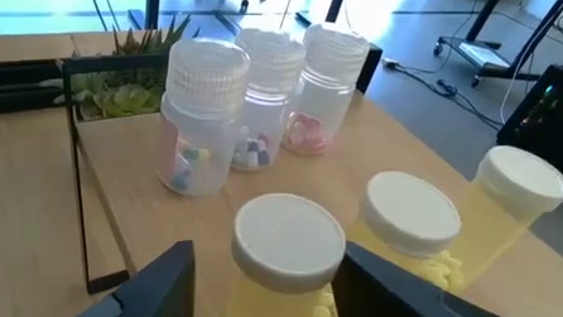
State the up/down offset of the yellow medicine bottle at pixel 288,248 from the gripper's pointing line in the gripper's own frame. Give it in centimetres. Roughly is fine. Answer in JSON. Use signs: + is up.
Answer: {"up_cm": 1}
